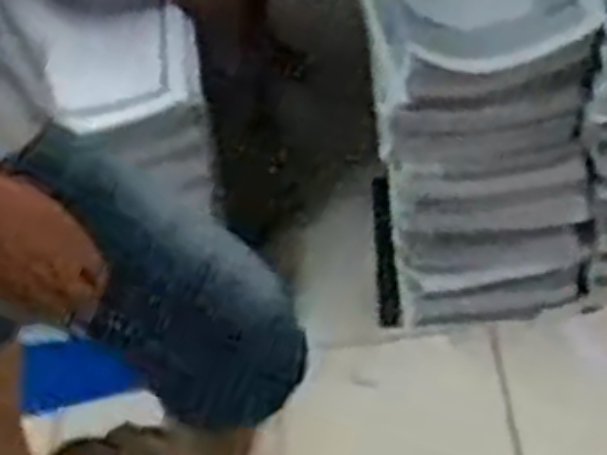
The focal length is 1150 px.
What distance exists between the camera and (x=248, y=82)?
148.2 cm

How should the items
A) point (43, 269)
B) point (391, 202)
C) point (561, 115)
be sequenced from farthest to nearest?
point (391, 202)
point (561, 115)
point (43, 269)

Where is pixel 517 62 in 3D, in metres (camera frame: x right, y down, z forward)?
(0.239, -0.184, 1.274)

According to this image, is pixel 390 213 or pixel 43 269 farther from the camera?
pixel 390 213

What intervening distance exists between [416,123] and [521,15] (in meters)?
0.17

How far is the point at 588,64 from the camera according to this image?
1270 mm

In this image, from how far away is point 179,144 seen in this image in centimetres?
135.8

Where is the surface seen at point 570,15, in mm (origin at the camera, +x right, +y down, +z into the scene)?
(298, -237, 1269)

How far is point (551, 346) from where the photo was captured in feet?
5.11

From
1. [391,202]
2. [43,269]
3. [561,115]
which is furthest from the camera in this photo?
[391,202]

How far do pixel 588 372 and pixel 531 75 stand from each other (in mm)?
463

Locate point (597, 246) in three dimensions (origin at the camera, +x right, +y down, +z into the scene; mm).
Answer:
(384, 25, 1482)

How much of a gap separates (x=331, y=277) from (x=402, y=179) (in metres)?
0.23

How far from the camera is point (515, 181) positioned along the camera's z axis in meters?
1.40

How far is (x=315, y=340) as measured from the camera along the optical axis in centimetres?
160.1

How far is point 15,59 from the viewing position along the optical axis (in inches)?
32.36

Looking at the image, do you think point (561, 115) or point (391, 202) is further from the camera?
point (391, 202)

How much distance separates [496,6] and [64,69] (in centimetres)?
51.0

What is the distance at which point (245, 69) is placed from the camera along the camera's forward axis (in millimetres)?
1471

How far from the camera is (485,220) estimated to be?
1452 millimetres

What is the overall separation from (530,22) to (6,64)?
66.6cm

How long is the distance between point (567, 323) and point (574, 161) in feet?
0.93
